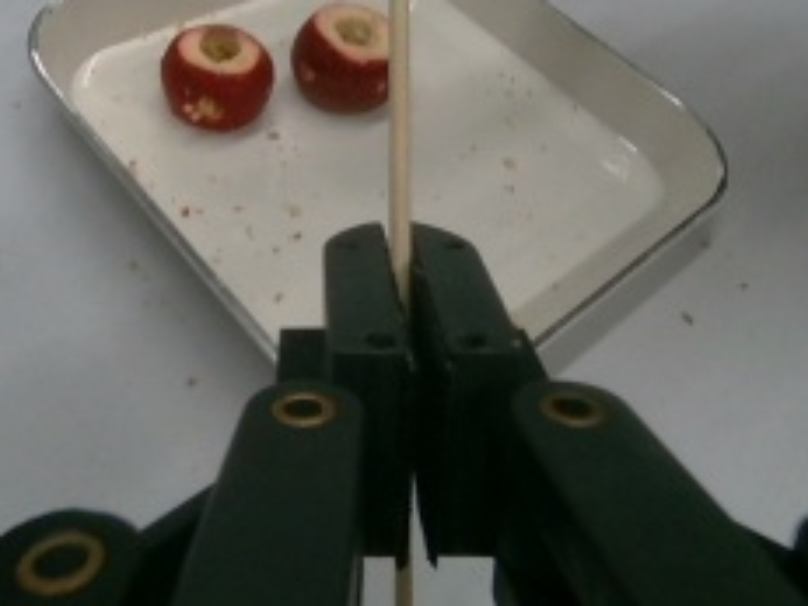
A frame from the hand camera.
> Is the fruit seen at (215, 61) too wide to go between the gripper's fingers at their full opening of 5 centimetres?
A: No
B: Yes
A
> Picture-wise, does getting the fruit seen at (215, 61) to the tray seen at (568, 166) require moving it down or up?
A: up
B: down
B
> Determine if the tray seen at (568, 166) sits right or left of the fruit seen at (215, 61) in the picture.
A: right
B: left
A
